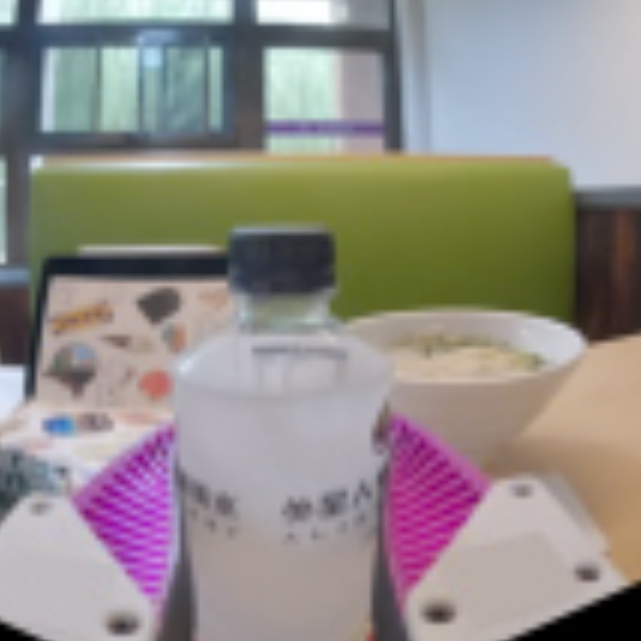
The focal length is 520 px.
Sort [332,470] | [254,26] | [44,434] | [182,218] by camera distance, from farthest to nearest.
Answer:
[254,26], [182,218], [44,434], [332,470]

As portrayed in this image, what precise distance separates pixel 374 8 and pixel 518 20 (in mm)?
1678

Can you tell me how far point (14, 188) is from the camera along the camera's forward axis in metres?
2.51

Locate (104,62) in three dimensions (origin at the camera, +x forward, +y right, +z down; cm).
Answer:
(257.1, -124.8, -145.0)

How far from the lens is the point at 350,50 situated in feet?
10.58

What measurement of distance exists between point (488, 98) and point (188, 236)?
185.5 cm

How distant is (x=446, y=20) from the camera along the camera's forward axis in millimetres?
2619

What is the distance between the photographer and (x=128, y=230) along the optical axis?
3.570 feet

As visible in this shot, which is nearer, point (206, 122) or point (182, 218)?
point (182, 218)

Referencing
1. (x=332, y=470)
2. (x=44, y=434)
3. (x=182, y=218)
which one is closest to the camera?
(x=332, y=470)

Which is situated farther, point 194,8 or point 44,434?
point 194,8

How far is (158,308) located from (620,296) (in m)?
1.20

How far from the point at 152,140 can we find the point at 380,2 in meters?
1.94

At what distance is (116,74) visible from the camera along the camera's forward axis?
103.12 inches

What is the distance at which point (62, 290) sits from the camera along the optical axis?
1.848 ft

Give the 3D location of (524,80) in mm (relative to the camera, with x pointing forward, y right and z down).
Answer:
(1971, 908, -986)

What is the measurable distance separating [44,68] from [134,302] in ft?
8.69

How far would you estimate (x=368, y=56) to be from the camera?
3.29 meters

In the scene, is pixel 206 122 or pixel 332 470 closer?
pixel 332 470

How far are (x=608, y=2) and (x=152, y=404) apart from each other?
1796 mm

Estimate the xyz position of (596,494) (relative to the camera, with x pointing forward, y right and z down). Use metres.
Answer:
(0.320, 0.195, 0.134)

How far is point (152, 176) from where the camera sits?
3.543 feet

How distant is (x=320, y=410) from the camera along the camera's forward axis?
0.349ft
